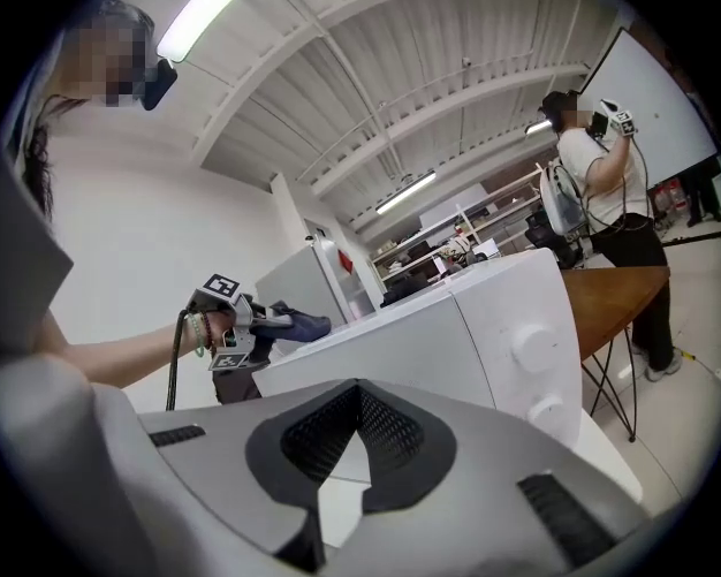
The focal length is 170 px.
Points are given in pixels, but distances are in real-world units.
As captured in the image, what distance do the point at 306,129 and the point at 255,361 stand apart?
2170mm

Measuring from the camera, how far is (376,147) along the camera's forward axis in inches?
72.41

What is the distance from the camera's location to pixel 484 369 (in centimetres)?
12.8

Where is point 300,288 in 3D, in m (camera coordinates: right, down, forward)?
(-0.334, 0.000, 0.928)

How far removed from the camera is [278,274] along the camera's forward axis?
0.968 meters

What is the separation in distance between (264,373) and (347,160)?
2.554 m

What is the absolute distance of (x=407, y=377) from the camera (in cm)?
15.9

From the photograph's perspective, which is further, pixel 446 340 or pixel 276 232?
pixel 276 232

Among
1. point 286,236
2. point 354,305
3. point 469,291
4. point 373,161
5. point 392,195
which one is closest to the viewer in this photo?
point 469,291

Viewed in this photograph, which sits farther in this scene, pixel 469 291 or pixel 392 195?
pixel 392 195

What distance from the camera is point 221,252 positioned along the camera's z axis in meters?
0.999

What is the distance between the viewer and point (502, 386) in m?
0.120

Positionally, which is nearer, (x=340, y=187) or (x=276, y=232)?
(x=276, y=232)

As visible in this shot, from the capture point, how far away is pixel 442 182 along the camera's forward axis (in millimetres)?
3268

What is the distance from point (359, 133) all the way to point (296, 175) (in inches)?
38.22

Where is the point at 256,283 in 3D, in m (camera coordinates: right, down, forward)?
(-0.674, -0.029, 1.022)

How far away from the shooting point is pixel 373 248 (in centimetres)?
443.0

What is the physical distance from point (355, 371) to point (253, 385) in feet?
2.058

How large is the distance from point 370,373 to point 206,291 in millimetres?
263

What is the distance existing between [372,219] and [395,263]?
44.75 inches

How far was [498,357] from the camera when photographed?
0.122 metres

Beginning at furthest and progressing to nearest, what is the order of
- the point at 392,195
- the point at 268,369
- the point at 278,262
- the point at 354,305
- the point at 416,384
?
1. the point at 392,195
2. the point at 278,262
3. the point at 354,305
4. the point at 268,369
5. the point at 416,384

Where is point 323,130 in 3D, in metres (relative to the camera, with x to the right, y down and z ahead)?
(-0.411, -1.746, 1.498)
